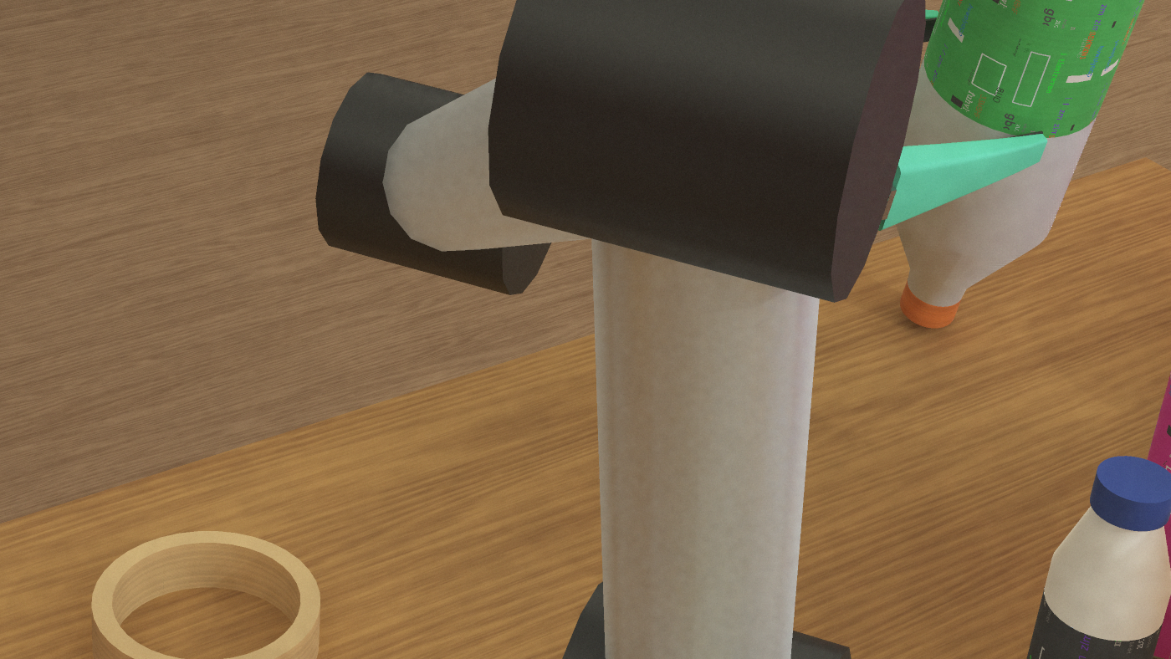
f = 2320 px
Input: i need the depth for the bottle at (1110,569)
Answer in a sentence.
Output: The distance from the camera to the bottle at (1110,569) comes out to 34.1in.
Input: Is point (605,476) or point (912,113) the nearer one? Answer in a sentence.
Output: Of the two, point (605,476) and point (912,113), the one nearest the camera is point (605,476).
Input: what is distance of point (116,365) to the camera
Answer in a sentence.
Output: From where the picture was taken, point (116,365) is about 91.0in away.
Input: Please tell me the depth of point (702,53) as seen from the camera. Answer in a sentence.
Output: The estimated depth of point (702,53) from the camera is 20.8in.
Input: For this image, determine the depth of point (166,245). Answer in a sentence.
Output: From the viewpoint of this photo, point (166,245) is 99.1in away.
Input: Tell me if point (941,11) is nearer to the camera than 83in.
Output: Yes
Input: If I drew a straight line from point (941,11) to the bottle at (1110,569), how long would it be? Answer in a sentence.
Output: The 3D distance between point (941,11) and the bottle at (1110,569) comes to 13.3in.
